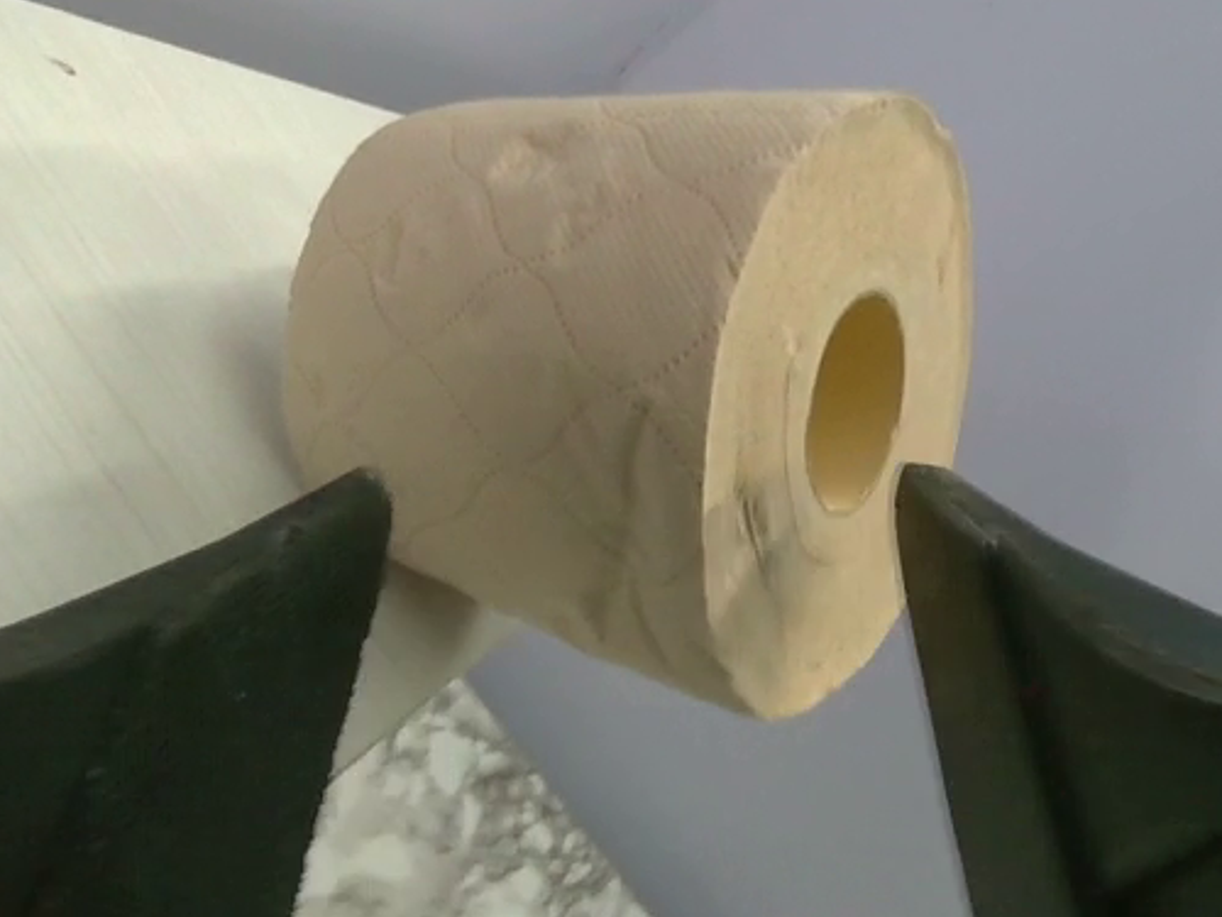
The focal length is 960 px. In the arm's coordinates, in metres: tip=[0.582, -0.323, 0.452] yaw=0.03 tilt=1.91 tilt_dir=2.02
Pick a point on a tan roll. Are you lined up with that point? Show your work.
Tan roll: at (639, 343)
Where the gripper would land, going straight down: (642, 486)
Offset right in the picture ≈ -0.018 m
Offset up in the picture ≈ -0.004 m
Picture right, in the arm's axes = (cos(yaw), sin(yaw)) = (cos(0.03), sin(0.03)) = (1.000, 0.030)
Picture up, in the arm's axes = (-sin(yaw), cos(yaw)) = (-0.030, 1.000)
Move = offset right × picture right + offset up × picture up = -0.018 × (1.000, 0.030) + (-0.004) × (-0.030, 1.000) = (-0.018, -0.005) m
Target = tip + move = (0.582, -0.323) + (-0.018, -0.005) = (0.564, -0.328) m
Distance to move = √((-0.018)² + (-0.005)²) = 0.019 m
Lined up (within 0.02 m)? 0.019 < 0.02, so yes
